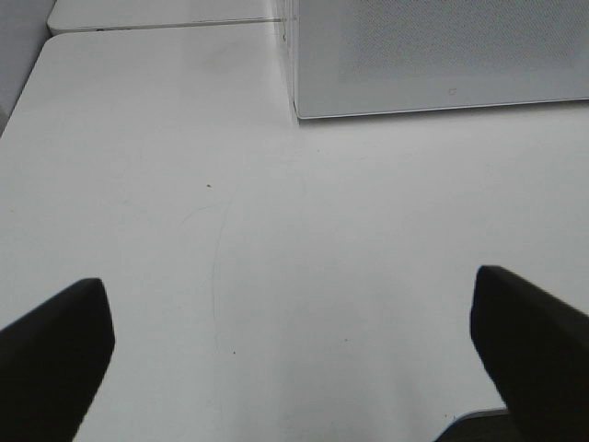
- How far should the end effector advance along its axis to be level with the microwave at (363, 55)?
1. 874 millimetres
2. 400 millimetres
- 2.
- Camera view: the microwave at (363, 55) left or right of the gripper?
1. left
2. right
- 2.
